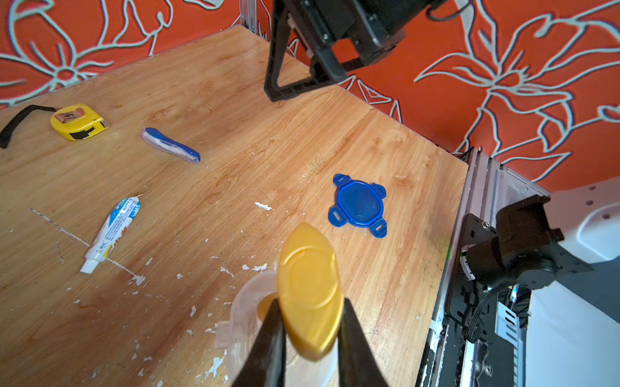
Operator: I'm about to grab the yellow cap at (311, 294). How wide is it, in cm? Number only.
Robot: 2.5
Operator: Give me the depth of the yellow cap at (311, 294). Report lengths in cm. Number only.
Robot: 8.5
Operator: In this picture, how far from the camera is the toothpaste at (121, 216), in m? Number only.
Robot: 0.336
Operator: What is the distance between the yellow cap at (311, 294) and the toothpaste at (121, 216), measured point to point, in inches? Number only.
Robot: 15.3
